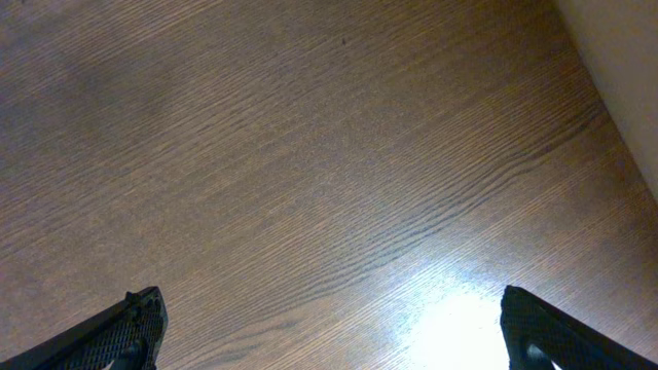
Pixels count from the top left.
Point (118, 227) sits 27.8 cm from the camera.
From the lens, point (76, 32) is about 27.7 cm away.
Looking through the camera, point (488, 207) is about 31.5 cm away.
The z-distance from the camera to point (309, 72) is 29.8 cm.
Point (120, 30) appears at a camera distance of 28.1 cm.
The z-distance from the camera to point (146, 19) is 28.3 cm.
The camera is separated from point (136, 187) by 28.0 cm.
